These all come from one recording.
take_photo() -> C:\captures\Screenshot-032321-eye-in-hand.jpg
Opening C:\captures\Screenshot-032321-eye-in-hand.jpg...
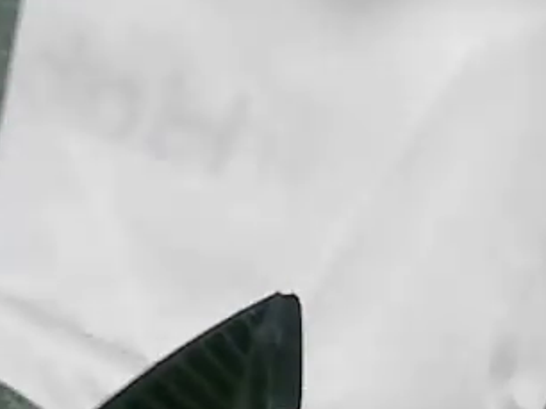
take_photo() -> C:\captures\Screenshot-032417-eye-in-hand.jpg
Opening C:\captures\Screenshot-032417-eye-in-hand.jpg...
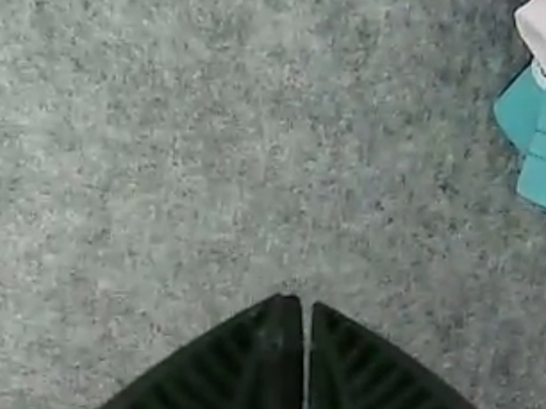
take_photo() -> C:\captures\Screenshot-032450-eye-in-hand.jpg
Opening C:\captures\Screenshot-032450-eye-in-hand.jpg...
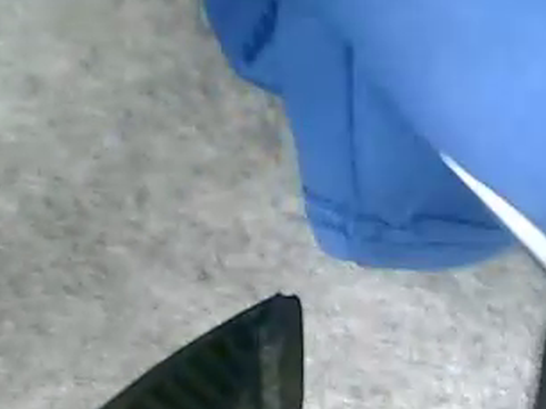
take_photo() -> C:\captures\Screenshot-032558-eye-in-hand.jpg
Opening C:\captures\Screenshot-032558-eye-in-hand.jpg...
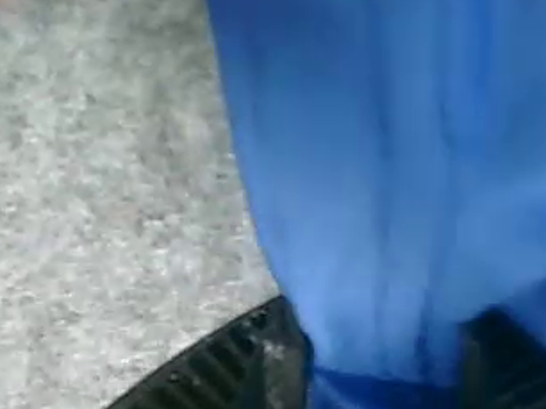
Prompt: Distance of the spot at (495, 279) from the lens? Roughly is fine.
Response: 106 mm.

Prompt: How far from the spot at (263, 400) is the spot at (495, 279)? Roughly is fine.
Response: 37 mm.

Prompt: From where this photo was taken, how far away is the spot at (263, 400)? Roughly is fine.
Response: 116 mm.

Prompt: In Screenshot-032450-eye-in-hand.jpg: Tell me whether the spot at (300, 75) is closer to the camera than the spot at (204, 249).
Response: Yes.

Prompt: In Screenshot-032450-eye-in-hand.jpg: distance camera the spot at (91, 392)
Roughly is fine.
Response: 197 mm.

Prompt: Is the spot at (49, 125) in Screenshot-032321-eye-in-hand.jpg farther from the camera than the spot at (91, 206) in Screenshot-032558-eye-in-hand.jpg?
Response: Yes.

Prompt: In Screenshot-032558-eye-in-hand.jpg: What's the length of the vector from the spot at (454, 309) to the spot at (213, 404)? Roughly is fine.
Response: 34 mm.

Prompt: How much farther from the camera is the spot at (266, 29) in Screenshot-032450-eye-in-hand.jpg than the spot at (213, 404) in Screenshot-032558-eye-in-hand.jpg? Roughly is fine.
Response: 31 mm.

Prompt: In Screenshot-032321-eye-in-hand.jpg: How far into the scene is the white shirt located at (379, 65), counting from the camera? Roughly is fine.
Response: 180 mm.

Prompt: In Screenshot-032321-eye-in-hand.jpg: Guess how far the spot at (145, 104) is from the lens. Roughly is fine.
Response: 196 mm.

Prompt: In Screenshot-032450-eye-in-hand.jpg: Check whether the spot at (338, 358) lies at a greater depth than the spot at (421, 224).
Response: Yes.

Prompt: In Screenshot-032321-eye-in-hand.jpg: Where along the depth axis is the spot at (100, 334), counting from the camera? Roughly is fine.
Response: 221 mm.

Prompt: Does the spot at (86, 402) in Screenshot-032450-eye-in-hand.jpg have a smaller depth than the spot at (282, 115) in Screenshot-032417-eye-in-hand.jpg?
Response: Yes.

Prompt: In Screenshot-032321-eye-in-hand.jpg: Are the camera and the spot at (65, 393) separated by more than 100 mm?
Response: Yes.

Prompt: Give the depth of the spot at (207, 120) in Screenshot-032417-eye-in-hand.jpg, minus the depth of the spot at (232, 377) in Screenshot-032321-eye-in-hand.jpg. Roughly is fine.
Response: 121 mm.

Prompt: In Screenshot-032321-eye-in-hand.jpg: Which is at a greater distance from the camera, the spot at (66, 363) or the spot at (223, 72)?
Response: The spot at (66, 363).

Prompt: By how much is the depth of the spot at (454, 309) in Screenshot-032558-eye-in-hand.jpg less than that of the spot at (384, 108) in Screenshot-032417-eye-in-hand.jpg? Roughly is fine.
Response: 118 mm.

